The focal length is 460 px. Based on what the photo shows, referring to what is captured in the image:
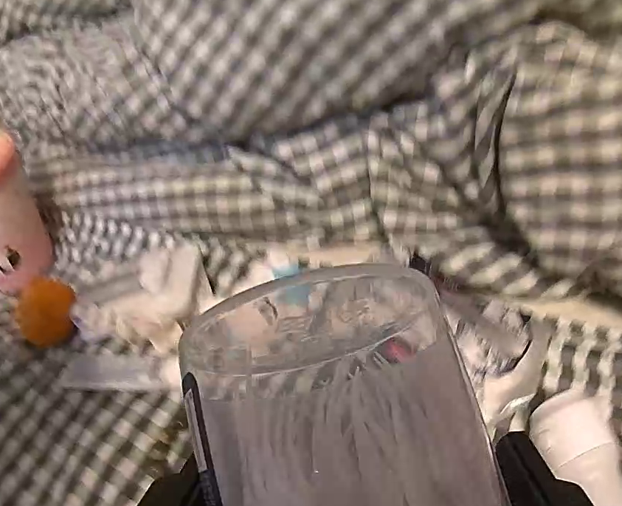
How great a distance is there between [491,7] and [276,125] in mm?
172

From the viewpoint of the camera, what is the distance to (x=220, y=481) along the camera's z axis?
8.0cm

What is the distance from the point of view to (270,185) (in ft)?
1.17

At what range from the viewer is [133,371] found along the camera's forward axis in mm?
289

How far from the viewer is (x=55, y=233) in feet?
1.45

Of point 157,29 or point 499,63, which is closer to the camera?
point 499,63

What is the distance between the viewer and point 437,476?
0.08 metres

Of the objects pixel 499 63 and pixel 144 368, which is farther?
pixel 144 368

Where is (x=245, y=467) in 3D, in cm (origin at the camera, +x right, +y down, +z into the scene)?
(-1.4, 4.0, 8.0)

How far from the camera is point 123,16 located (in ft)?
1.36

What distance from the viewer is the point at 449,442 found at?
82mm

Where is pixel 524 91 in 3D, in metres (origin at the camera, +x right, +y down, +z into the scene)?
(0.118, -0.097, 0.230)

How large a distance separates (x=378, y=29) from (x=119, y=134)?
0.776ft

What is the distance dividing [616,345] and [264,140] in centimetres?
30.0

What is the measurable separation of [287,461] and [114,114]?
34.9cm

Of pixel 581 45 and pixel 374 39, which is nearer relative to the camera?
pixel 581 45

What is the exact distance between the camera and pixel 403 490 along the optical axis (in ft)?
0.24

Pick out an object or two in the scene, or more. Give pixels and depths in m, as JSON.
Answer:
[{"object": "white bottle", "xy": [582, 448], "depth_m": 0.181}]
